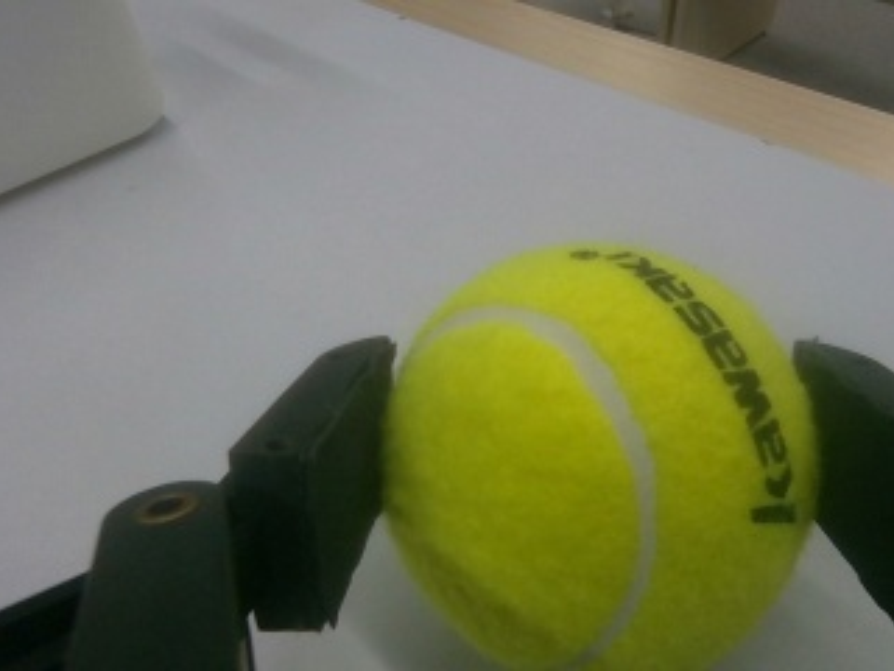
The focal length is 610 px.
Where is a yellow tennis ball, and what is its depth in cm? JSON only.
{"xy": [602, 451], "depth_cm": 6.8}
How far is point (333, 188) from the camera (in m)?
0.210
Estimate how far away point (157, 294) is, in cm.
17.5
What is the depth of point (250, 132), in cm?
23.6
